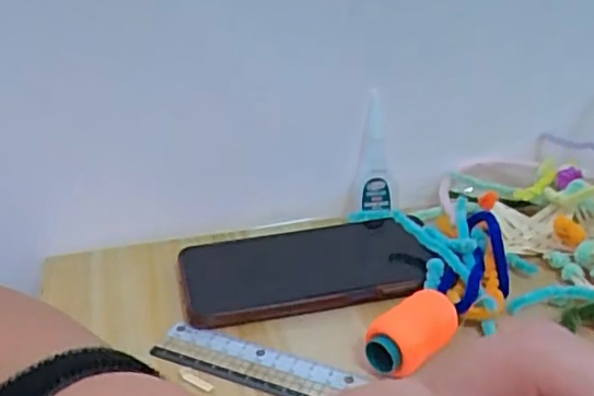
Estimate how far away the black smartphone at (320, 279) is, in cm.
39.5
